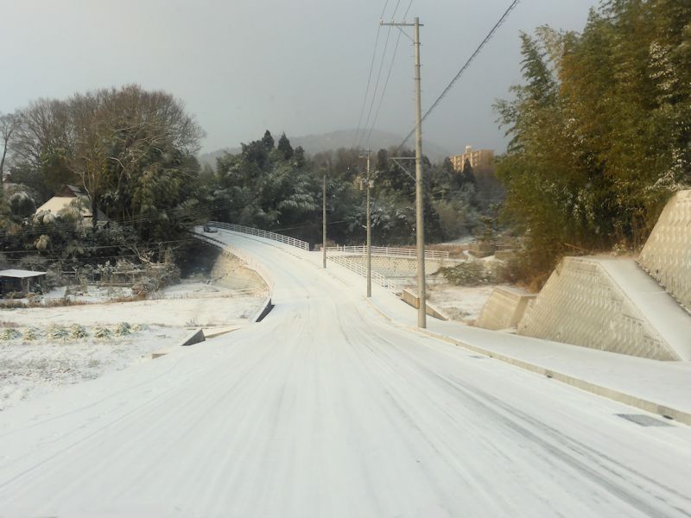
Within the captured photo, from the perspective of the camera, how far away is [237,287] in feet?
165

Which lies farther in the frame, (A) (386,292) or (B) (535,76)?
(A) (386,292)

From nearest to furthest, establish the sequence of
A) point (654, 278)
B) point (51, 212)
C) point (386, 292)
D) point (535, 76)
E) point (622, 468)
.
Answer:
point (622, 468) → point (654, 278) → point (535, 76) → point (386, 292) → point (51, 212)

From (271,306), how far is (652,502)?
2744cm

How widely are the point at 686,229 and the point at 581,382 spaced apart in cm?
493

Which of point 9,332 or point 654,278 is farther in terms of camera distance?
point 9,332

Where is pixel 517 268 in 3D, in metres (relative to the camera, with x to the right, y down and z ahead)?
(8.88, 0.47, 24.66)

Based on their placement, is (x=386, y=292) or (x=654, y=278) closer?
(x=654, y=278)

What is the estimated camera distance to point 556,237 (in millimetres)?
16172

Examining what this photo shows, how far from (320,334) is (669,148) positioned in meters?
11.1

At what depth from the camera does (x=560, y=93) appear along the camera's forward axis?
15836 mm

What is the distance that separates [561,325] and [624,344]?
3396 millimetres

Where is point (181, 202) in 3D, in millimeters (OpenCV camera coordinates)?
(-20733, -7166, 60625)

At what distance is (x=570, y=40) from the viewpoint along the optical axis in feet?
48.1

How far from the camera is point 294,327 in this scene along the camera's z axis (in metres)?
19.3

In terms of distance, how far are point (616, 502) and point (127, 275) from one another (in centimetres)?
5060

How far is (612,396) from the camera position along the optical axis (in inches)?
227

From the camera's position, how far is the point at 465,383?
22.7ft

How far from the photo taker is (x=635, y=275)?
10227 mm

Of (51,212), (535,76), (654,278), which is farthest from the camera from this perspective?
(51,212)

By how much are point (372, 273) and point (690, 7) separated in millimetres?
34828

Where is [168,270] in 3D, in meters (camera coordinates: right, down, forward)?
(-18.26, 1.21, 49.47)

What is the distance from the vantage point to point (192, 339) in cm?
1434
